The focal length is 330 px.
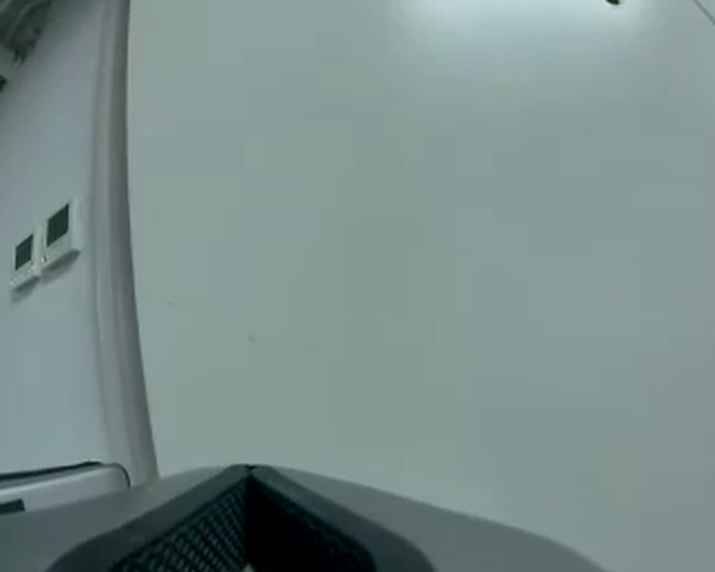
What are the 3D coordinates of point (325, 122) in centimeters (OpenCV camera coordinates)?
(-1.7, -10.7, 20.9)

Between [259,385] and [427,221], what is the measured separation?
0.440ft

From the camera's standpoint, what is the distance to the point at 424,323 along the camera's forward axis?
0.182m

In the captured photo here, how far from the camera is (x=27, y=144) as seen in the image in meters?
0.399

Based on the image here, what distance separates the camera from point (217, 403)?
183mm

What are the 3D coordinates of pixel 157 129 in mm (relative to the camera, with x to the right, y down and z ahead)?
(-157, -136, 227)

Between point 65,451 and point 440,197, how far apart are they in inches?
19.12

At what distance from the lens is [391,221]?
0.634 feet

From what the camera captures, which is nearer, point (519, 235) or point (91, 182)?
point (519, 235)

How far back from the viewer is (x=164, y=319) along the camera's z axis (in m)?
0.196

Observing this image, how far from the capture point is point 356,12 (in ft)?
0.735

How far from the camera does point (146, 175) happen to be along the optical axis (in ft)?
0.722

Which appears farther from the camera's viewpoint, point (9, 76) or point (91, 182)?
point (9, 76)

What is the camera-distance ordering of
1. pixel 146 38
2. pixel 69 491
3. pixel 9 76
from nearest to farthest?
pixel 69 491 < pixel 146 38 < pixel 9 76

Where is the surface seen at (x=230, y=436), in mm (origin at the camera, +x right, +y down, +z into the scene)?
(-73, 92, 179)

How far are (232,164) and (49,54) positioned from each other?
0.775 metres

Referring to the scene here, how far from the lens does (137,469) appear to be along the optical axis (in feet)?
0.786

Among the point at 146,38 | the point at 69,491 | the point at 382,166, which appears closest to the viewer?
the point at 69,491

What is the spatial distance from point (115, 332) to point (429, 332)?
0.308 m

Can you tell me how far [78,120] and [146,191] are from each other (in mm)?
346

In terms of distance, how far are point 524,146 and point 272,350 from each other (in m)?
0.191

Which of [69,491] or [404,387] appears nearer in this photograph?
[69,491]

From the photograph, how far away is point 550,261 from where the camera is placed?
0.181m
